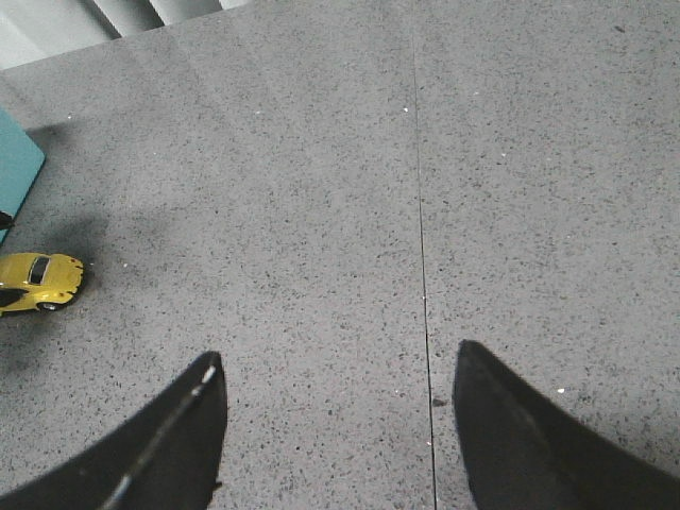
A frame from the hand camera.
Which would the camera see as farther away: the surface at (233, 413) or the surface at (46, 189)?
The surface at (46, 189).

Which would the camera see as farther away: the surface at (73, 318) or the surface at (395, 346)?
The surface at (73, 318).

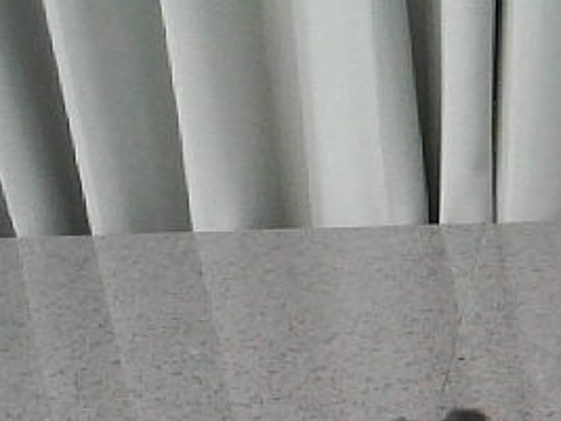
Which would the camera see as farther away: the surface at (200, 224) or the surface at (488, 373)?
The surface at (200, 224).

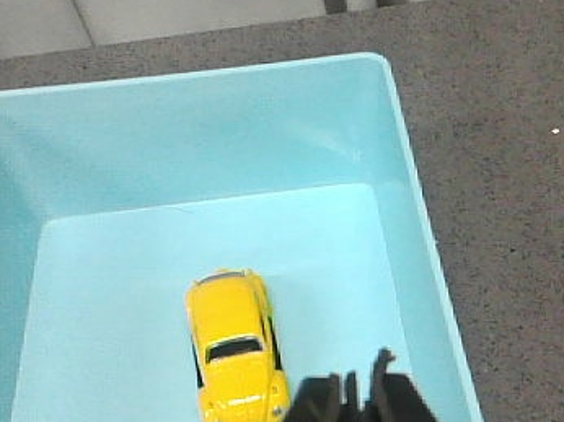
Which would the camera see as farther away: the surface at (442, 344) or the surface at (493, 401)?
The surface at (493, 401).

